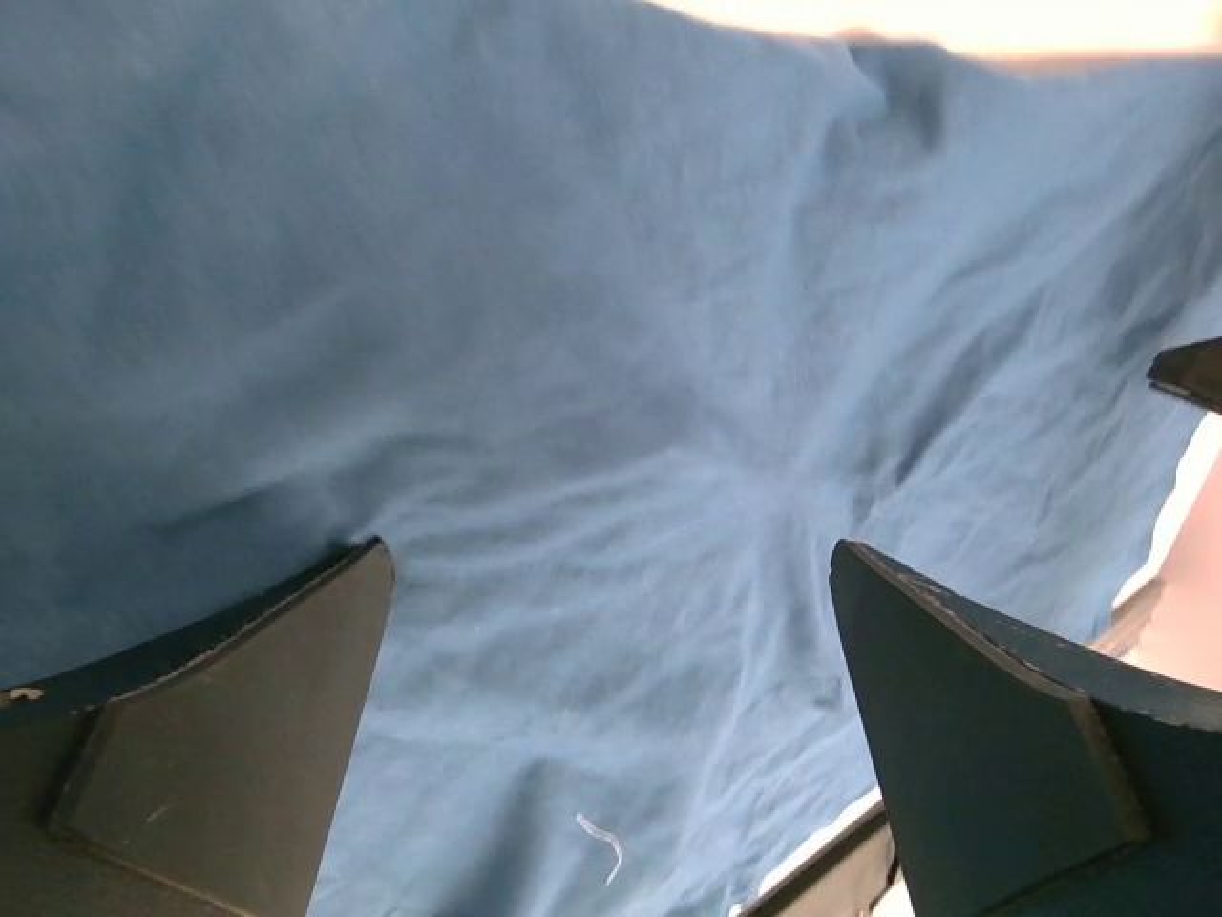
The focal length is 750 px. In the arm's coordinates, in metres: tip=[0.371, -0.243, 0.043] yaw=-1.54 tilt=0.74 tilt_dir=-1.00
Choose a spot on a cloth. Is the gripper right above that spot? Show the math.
Cloth: pixel (608, 304)
Where the gripper would land: (526, 507)
Error right in the picture ≈ 0.022 m
Error up in the picture ≈ 0.042 m
Picture right, in the arm's axes = (cos(yaw), sin(yaw)) = (cos(-1.54), sin(-1.54)) = (0.031, -1.000)
Picture up, in the arm's axes = (-sin(yaw), cos(yaw)) = (1.000, 0.031)
Move = error right · picture right + error up · picture up = 0.022 · (0.031, -1.000) + 0.042 · (1.000, 0.031) = (0.043, -0.021) m
Target = tip + move = (0.371, -0.243) + (0.043, -0.021) = (0.414, -0.264) m
Length of the move = √(0.043² + (-0.021)²) = 0.048 m
Lined up (within 0.02 m)? 0.048 ≥ 0.02, so no
